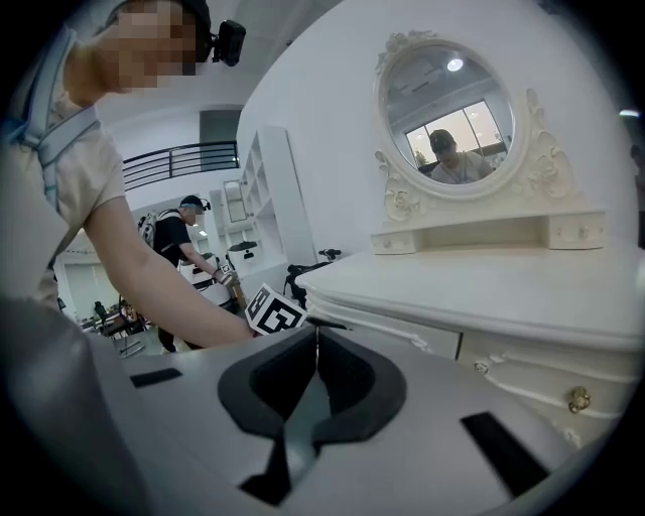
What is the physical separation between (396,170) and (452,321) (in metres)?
0.551

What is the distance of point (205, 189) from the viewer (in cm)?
249.8

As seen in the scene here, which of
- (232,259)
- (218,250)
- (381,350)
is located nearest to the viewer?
(381,350)

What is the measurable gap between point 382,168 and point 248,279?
991mm

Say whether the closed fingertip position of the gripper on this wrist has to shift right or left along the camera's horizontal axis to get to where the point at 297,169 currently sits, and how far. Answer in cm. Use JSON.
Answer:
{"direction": "left", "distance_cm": 18.3}

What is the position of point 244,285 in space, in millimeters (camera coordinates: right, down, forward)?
(-519, 199, 950)

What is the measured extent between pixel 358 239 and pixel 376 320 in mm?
571

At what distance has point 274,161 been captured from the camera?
3.441 ft

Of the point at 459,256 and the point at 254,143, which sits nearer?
the point at 459,256

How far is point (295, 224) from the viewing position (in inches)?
44.93

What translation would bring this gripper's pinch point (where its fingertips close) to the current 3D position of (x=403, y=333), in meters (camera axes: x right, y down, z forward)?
(0.145, 0.077, 0.117)

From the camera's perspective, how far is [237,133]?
2.631 m

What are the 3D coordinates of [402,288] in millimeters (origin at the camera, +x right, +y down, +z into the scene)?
(155, 63, 269)

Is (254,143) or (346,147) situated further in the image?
(254,143)

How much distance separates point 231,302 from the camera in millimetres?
2199

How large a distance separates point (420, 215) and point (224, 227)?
330.1 centimetres

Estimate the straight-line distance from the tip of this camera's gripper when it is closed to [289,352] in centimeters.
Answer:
3.3

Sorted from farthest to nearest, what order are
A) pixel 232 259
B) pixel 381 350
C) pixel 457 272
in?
pixel 232 259 → pixel 457 272 → pixel 381 350

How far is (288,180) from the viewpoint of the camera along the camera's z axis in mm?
1111

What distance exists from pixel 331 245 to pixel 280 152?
0.861 metres

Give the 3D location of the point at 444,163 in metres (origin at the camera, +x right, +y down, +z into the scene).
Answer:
(0.414, -0.311, 0.383)

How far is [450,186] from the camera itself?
0.372m

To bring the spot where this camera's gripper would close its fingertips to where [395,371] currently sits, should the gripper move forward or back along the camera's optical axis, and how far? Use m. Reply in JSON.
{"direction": "back", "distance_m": 0.052}

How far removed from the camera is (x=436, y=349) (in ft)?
0.605

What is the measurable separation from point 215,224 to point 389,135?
324.5 centimetres

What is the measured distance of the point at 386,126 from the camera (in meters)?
0.470

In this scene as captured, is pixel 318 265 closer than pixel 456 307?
No
